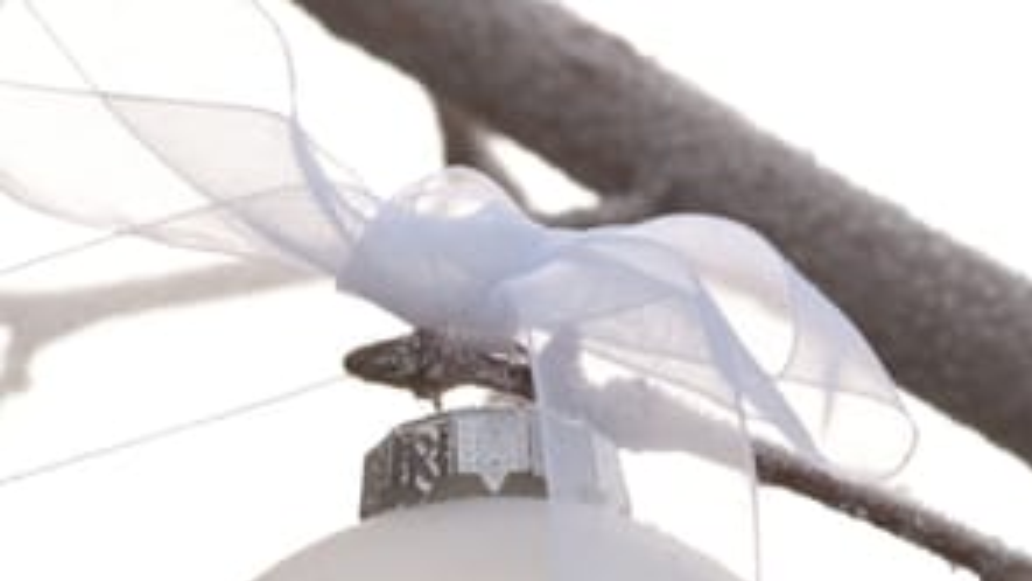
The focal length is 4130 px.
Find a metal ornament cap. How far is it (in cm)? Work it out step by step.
Pixel: (474, 463)
Edge pixels: (365, 463), (617, 463)
Size in the image = 617 - 365 = 252 px
Real size ≈ 2.2 cm
Distance = focal length * real size / size in the image = 4130 * 2.2 / 252 = 36.1 cm
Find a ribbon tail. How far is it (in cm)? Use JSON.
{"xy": [603, 512], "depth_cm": 34.2}
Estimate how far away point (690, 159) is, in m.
0.514
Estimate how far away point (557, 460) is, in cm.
34.5
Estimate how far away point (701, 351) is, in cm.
35.6
